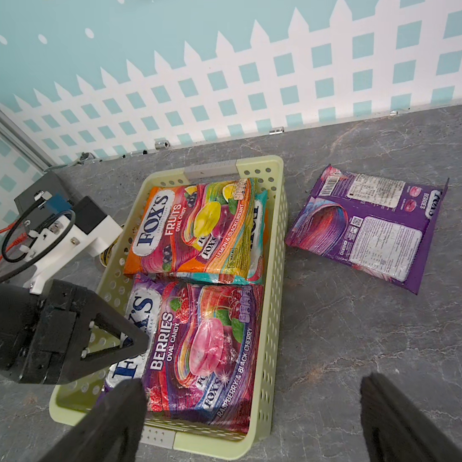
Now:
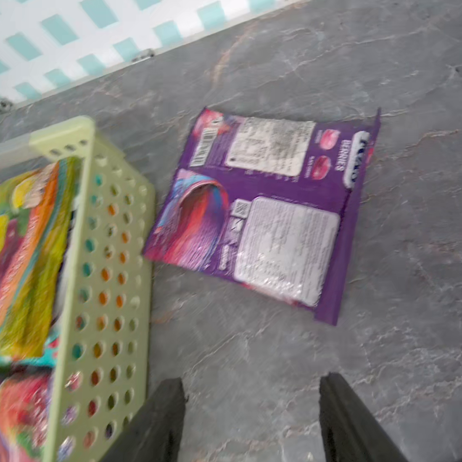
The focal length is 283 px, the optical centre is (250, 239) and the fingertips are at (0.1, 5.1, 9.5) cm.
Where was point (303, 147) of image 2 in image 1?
[399, 193]
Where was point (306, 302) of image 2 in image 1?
[398, 279]
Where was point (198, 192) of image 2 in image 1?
[326, 209]
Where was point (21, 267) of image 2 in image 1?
[236, 229]
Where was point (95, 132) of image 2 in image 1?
[282, 165]
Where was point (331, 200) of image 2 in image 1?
[417, 223]
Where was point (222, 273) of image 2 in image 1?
[341, 257]
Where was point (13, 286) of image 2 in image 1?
[233, 238]
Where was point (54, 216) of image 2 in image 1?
[249, 207]
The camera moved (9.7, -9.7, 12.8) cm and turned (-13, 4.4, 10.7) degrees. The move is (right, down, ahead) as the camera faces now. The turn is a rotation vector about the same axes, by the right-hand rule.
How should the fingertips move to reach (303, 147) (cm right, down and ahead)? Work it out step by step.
Same point in image 1: (399, 193)
Lens distortion: small
With the camera's turn undone = (399, 193) rotated by (13, -4.4, -10.7) degrees = (365, 100)
Disparity in x = 365 - 303 = 62 px
Pixels from centre = 365 - 250 = 115 px
Depth = (focal length * move right - pixels from centre * move ahead) / disparity = (283 * 9.7 - 115 * 12.8) / 62 = (2745.1 - 1472) / 62 = 1273.1 / 62 = 20.5 cm
Right of the camera: about 3.9 cm
Down from the camera: about -6.2 cm
Offset = (right, down, depth) - fingertips = (3.9, -6.2, 20.5) - (0.1, 5.1, 9.5) = (3.8, -11.3, 11.0) cm
Is that point where the fingertips would close? no
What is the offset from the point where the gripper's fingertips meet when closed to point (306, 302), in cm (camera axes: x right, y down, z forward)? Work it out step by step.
Same point in image 1: (398, 279)
Lens distortion: small
With the camera's turn undone = (398, 279) rotated by (13, -4.4, -10.7) degrees = (371, 189)
Disparity in y = 189 - 302 = -113 px
Pixels from centre = 189 - 239 = -50 px
Depth = (focal length * move down - pixels from centre * move ahead) / disparity = (283 * (-9.7) - (-50) * 12.8) / (-113) = (-2745.1 - (-640)) / (-113) = -2105.1 / (-113) = 18.6 cm
Right of the camera: about 3.7 cm
Down from the camera: about 3.9 cm
Offset = (right, down, depth) - fingertips = (3.7, 3.9, 18.6) - (0.1, 5.1, 9.5) = (3.6, -1.2, 9.1) cm
Is that point where the fingertips would close? no
